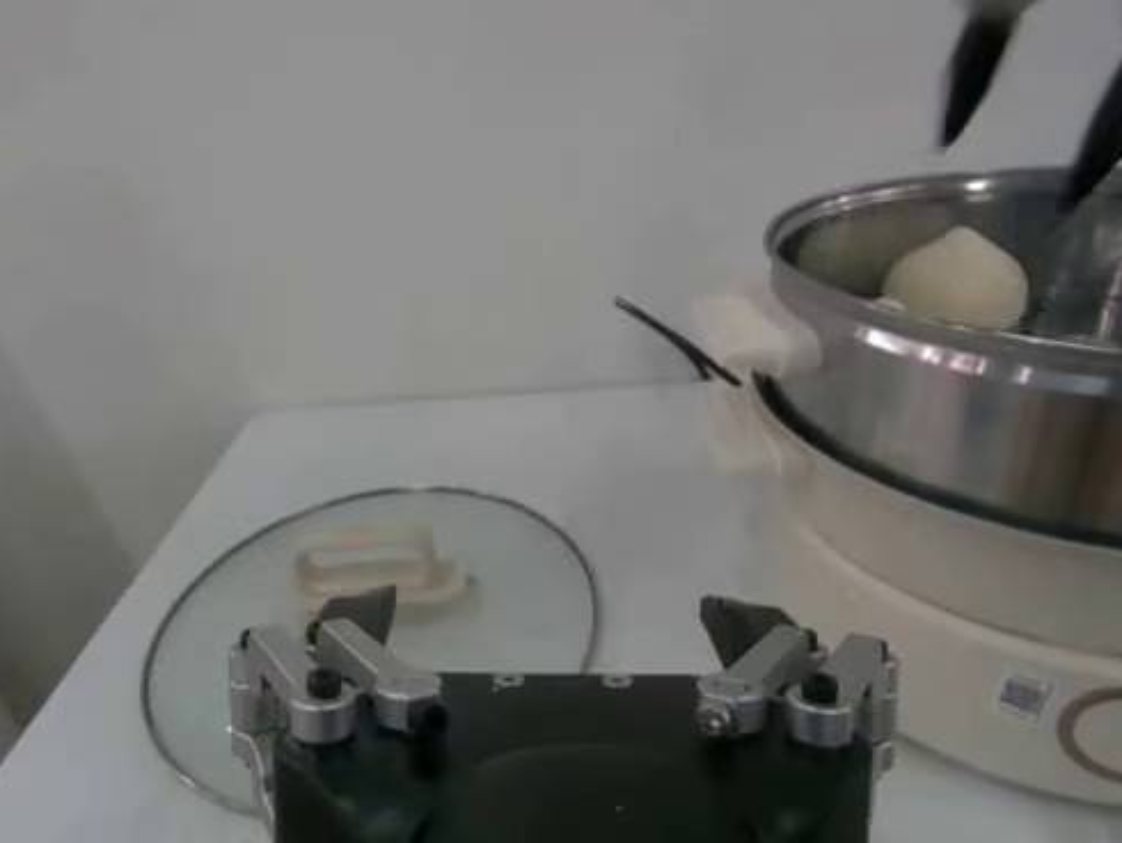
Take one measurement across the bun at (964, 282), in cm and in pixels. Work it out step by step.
Real size ≈ 6.8 cm
Endpoints: (907, 254), (1021, 311)
Size in pixels = √((1021 − 907)² + (311 − 254)²) = 127 px
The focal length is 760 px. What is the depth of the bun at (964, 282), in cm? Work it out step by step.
Distance from the camera = focal length × real size ÷ size in pixels = 760 × 6.8 ÷ 127 = 40.7 cm
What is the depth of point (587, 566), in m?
0.50
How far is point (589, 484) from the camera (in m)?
0.59
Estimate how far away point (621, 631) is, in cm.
45.0
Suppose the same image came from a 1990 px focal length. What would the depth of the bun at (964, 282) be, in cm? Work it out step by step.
Distance from the camera = focal length × real size ÷ size in pixels = 1990 × 6.8 ÷ 127 = 106.6 cm
